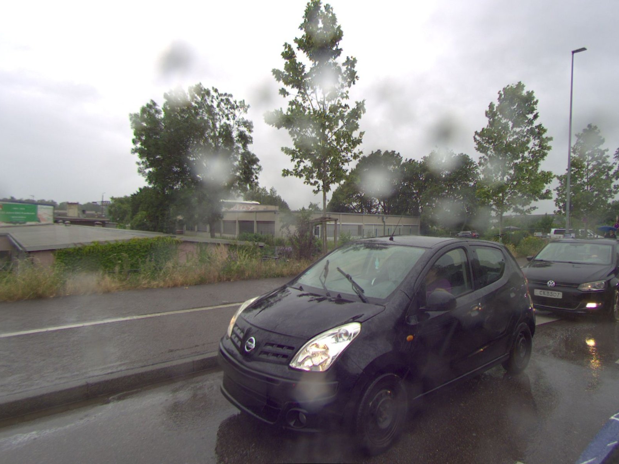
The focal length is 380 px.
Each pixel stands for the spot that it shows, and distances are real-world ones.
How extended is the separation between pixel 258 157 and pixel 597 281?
109 feet

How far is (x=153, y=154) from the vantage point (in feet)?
99.8

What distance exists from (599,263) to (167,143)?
2863 centimetres

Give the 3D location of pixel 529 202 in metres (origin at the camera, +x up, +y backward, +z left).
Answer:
(1.37, -18.66, -10.79)

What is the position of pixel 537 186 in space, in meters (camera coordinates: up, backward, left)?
(2.07, -18.12, -10.89)

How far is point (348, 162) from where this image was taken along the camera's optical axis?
505 inches

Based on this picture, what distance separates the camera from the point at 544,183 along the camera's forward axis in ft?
61.6

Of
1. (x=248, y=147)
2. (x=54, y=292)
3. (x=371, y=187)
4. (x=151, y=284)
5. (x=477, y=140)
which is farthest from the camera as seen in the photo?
(x=371, y=187)

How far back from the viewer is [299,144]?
11.2m

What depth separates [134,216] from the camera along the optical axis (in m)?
57.8

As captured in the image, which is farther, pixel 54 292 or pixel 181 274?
pixel 181 274

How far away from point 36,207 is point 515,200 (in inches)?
2035

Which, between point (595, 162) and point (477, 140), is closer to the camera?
point (477, 140)

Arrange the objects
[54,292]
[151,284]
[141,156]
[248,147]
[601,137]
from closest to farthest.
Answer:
1. [54,292]
2. [151,284]
3. [601,137]
4. [141,156]
5. [248,147]

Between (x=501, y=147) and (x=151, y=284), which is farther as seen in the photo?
(x=501, y=147)

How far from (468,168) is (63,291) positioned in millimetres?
63541

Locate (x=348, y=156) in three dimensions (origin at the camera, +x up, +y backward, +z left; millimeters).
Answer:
(2440, -12731, -1288)

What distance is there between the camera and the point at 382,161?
72.7m

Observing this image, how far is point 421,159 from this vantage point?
7156 cm

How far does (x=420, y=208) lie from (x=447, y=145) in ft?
41.1

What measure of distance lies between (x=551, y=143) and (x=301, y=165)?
1454 cm

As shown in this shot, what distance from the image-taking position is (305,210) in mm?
28873

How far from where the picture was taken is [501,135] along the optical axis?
1906 cm
